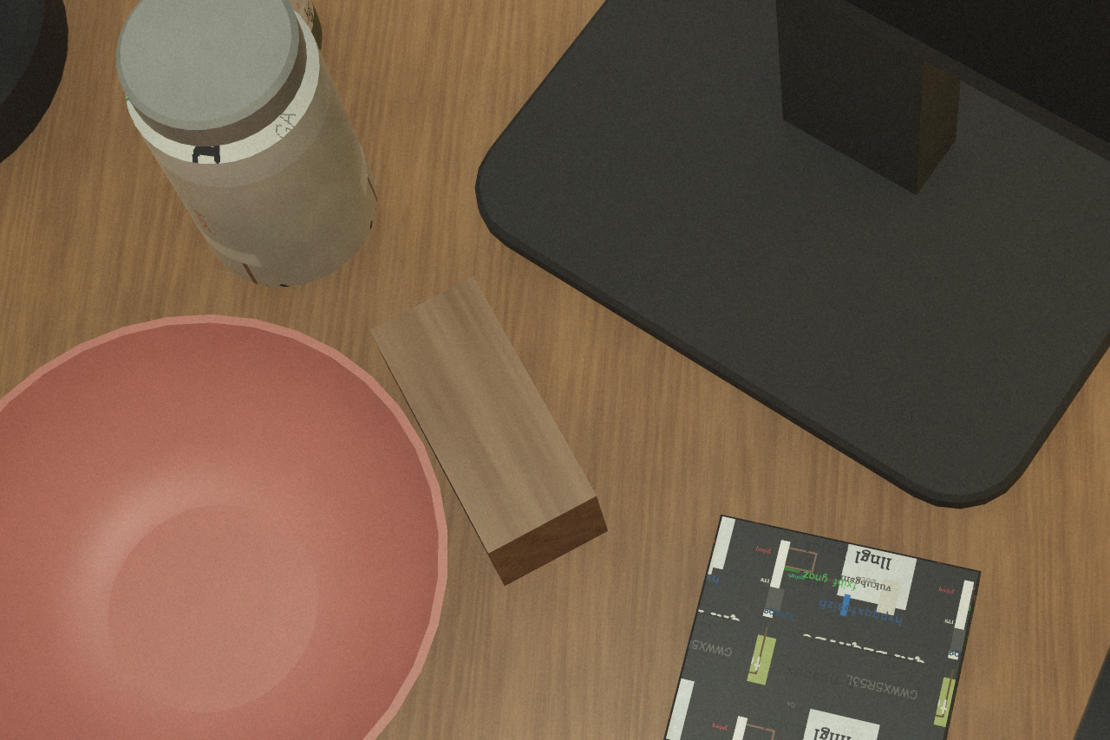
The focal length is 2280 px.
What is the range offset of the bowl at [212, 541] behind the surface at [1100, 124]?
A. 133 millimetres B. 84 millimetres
A
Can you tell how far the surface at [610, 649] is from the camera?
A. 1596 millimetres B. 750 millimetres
B
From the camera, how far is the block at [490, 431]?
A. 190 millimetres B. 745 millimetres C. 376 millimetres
B
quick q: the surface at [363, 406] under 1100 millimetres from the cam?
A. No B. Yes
B
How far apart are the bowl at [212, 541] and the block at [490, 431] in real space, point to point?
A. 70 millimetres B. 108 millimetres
B
